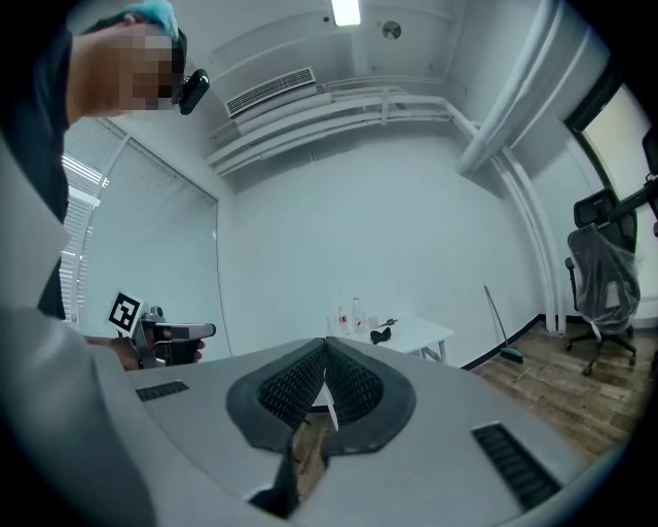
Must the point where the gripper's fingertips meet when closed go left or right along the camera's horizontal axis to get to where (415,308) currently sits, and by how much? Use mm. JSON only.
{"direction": "right", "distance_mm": 809}

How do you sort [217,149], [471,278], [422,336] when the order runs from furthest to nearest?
[217,149] > [471,278] > [422,336]

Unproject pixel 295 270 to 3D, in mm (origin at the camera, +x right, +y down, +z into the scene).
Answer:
(-305, 91, 1500)

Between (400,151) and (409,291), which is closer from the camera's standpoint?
(409,291)

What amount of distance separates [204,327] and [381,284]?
52.81 inches

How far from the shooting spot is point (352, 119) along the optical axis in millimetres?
1360

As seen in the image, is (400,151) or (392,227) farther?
(400,151)

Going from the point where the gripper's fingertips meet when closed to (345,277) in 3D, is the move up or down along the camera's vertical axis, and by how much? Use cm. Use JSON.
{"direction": "down", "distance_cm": 9.8}

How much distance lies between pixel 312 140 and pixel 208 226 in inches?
58.11

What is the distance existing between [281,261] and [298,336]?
2.451 feet

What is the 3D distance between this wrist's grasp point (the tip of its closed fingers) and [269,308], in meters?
1.529

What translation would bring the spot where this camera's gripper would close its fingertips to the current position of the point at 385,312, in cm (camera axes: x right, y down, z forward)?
(52.4, 40.4, 118.5)

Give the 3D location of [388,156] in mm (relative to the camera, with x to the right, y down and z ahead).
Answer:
(742, -1255, 1599)

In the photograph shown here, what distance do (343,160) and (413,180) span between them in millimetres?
853

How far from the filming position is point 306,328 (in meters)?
1.370

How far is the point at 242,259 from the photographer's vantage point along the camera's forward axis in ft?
5.335

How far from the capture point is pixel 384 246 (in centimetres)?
140.6

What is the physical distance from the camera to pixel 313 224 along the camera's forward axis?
1.569m

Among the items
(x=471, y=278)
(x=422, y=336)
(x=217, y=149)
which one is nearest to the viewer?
(x=422, y=336)

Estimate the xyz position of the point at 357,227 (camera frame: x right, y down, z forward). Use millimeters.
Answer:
(300, -323, 1485)

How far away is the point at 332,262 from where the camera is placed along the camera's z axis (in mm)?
1456

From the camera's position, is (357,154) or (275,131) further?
(357,154)

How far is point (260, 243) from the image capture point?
1.628m

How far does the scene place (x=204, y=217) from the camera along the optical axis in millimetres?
1286

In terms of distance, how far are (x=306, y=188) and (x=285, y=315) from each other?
1385mm

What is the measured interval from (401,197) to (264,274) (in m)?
1.646

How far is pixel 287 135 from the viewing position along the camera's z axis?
139.2cm
